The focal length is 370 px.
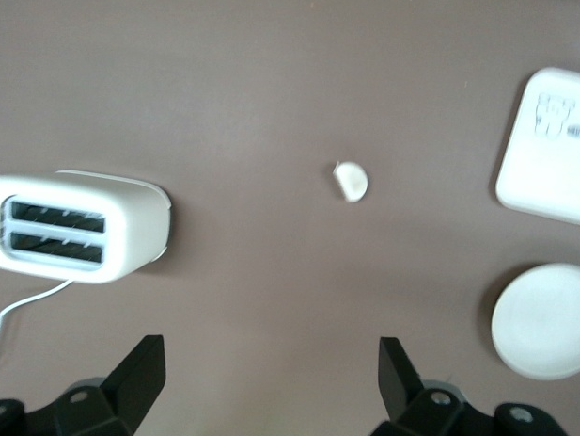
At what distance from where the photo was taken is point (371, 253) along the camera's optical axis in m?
0.626

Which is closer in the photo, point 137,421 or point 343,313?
point 137,421

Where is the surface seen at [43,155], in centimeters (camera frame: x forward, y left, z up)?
(62.7, 42.4, 10.7)

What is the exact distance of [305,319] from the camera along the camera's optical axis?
2.121 feet

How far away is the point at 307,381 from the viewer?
662 millimetres

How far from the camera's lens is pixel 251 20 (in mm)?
583

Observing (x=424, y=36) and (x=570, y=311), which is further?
(x=570, y=311)

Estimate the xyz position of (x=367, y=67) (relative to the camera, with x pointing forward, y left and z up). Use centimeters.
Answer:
(58.5, -12.4, 24.2)

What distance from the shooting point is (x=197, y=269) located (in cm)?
64.2

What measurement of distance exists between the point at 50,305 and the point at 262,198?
0.440m

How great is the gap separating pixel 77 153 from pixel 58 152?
0.033 metres

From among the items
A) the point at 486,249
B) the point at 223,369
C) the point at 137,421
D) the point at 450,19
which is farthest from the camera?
the point at 223,369

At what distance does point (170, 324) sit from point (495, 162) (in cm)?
62.9

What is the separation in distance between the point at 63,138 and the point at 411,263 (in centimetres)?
63.2

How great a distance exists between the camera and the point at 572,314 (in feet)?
2.037

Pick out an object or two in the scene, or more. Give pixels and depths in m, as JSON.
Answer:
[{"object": "bun", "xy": [351, 181], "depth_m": 0.597}, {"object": "plate", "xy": [546, 321], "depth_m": 0.625}]

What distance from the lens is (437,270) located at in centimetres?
62.5

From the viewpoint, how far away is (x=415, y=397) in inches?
4.25
